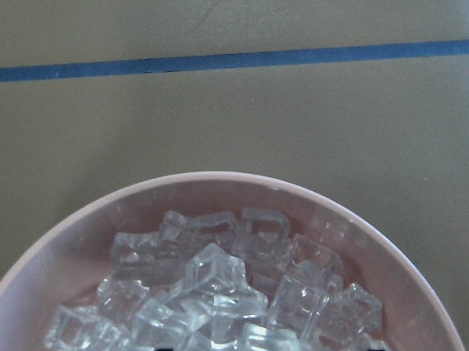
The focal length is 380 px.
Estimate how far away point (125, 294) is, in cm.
19.7
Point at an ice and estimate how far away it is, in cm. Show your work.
Pixel: (298, 303)
Endpoints: (274, 298), (317, 316)
Size in the image = √((317 − 274)² + (316 − 298)²) = 47 px
Actual size ≈ 2.2 cm
Distance = focal length × actual size ÷ size in the image = 380 × 2.2 ÷ 47 = 17.8 cm
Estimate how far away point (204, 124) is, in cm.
25.2
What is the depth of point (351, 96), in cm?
25.3
